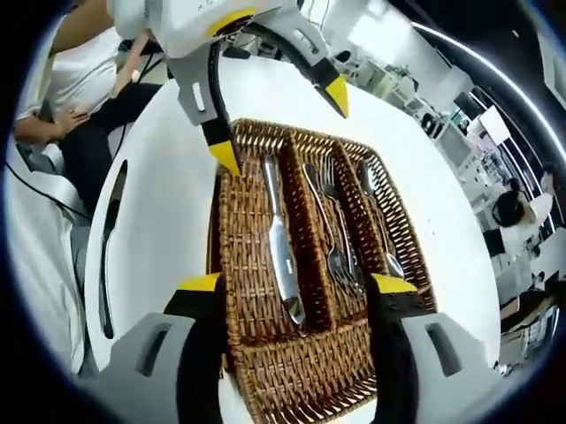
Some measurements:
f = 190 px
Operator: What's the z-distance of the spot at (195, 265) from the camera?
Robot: About 0.159 m
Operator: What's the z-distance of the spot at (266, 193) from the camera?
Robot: About 0.229 m
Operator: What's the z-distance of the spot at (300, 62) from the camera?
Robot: About 0.108 m
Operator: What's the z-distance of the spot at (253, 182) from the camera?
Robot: About 0.229 m
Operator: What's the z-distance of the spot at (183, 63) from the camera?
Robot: About 0.081 m
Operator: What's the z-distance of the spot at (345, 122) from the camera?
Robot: About 0.418 m
